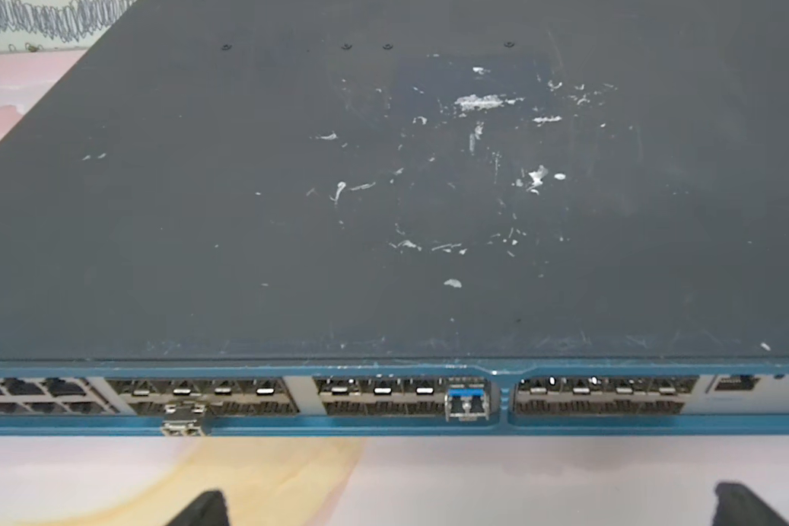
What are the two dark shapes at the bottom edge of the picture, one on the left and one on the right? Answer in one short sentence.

They are most likely the tips of the gripper's fingers.

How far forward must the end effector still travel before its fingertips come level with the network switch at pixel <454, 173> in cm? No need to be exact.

14 centimetres

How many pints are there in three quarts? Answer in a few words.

Six pints

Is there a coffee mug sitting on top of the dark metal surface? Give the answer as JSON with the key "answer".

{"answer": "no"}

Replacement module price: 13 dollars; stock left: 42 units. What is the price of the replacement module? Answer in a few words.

13 dollars

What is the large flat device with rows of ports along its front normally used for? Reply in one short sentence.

It is used to connect computers and other devices together on a network.

